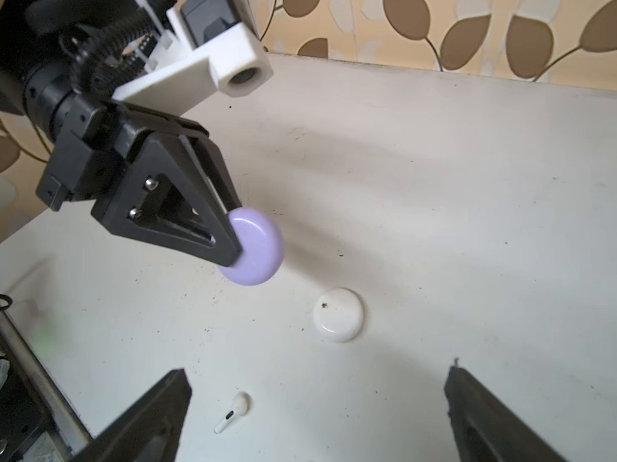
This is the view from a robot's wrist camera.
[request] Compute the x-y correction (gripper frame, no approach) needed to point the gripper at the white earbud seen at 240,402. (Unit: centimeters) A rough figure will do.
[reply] left: 7 cm, then down: 16 cm
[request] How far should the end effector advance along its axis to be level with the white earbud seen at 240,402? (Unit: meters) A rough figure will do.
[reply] approximately 0.10 m
